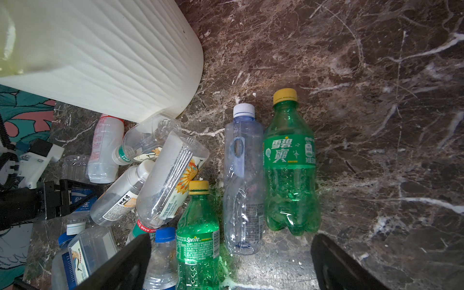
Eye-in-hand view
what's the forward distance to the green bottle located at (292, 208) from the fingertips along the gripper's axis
about 65 millimeters
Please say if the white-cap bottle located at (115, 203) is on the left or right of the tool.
left
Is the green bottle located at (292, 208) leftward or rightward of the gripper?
right
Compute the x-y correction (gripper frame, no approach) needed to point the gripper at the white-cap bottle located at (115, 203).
left by 208 millimeters, down by 124 millimeters
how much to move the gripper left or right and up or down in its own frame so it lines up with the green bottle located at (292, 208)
right by 65 millimeters, down by 41 millimeters
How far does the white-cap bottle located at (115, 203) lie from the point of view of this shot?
about 292 millimeters
